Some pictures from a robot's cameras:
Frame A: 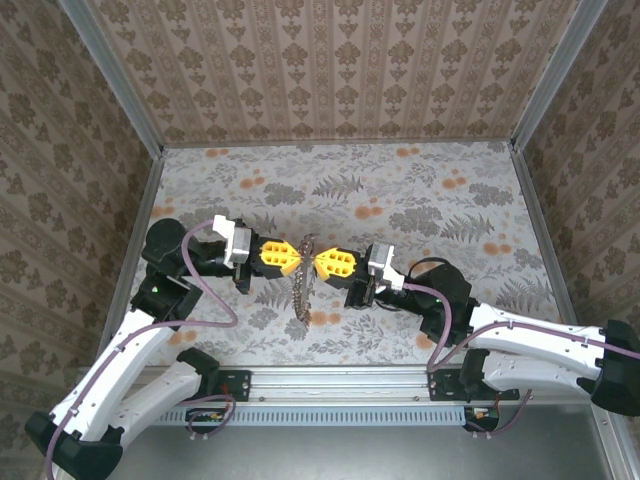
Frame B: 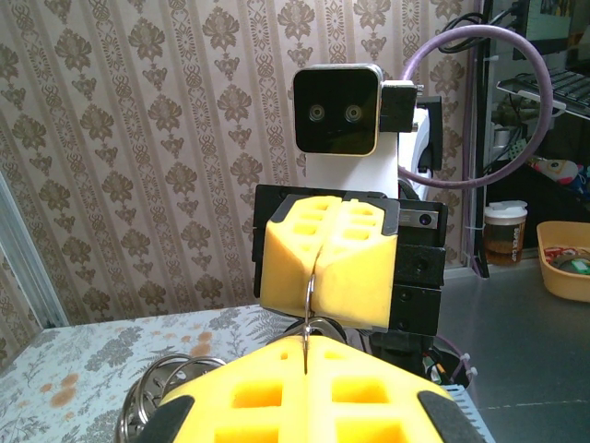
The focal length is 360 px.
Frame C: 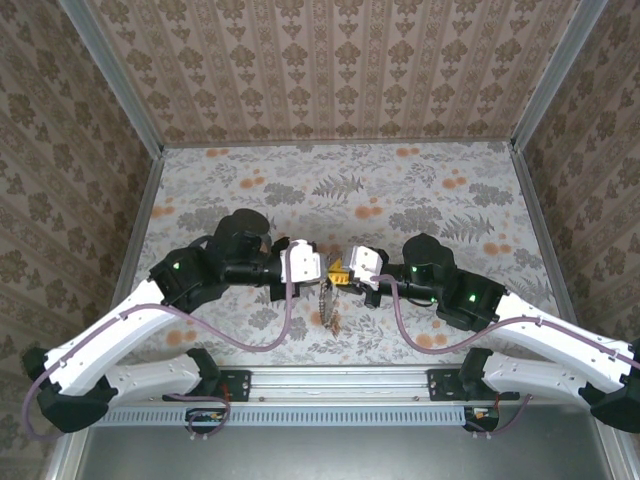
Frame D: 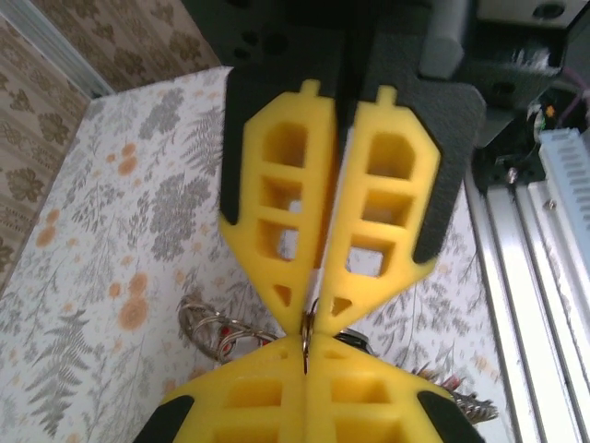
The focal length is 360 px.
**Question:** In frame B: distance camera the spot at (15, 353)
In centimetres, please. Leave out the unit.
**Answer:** 77.4

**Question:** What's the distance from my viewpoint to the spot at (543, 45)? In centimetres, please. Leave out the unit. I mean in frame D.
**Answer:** 9.2

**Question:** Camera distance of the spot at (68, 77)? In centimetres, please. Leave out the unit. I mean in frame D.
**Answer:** 78.2

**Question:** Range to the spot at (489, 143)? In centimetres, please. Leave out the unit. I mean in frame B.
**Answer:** 72.6

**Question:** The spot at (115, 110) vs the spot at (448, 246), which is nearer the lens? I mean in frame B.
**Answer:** spot at (115, 110)

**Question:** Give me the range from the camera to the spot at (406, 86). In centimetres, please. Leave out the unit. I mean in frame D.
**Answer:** 7.7

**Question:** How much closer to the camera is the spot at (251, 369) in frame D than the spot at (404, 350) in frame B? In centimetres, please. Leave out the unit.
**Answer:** 43.0

